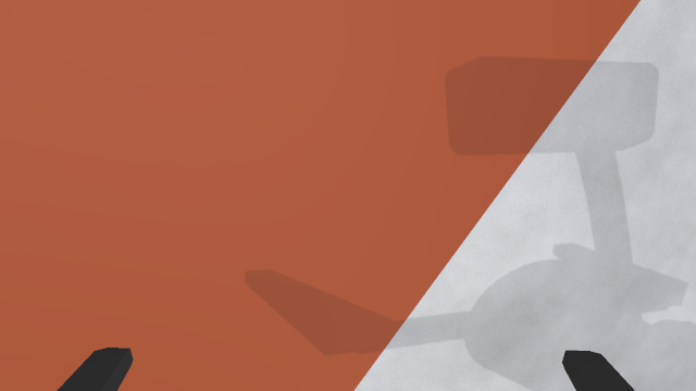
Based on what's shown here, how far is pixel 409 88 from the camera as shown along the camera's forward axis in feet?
0.517

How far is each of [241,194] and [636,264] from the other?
201 mm

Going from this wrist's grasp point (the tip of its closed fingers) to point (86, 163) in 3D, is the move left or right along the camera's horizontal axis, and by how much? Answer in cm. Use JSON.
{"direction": "left", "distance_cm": 8.2}

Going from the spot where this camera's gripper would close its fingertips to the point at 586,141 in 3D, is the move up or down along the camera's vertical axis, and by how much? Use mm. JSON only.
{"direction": "up", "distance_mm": 63}

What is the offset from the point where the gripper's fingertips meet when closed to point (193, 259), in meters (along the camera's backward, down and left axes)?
(-0.048, -0.016, 0.055)

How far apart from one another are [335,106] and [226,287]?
7.8 cm

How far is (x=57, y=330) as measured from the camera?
0.147 meters

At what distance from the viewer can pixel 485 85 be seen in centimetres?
16.6

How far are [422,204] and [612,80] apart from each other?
0.323 ft

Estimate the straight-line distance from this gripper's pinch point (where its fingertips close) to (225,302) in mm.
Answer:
73

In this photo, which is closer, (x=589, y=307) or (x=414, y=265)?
(x=414, y=265)

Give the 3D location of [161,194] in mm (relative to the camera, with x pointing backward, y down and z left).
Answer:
(-144, 0, 63)

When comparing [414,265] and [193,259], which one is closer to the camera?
[193,259]

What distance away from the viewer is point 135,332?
0.155m

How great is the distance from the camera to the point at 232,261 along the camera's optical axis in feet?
0.516

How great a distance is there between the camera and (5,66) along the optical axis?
4.80 inches

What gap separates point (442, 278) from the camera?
187 mm

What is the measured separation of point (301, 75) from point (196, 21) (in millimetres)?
36

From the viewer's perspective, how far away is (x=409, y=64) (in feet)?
0.508

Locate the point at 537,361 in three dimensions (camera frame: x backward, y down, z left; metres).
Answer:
(-0.220, 0.085, -0.097)

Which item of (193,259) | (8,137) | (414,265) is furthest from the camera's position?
(414,265)

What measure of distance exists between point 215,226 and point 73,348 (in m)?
0.065

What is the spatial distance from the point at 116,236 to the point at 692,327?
30.2 cm

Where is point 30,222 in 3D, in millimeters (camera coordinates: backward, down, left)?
(-135, 8, 100)

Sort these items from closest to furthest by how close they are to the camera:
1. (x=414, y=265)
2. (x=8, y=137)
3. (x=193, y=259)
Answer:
(x=8, y=137) < (x=193, y=259) < (x=414, y=265)

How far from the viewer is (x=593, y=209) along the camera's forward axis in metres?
0.200
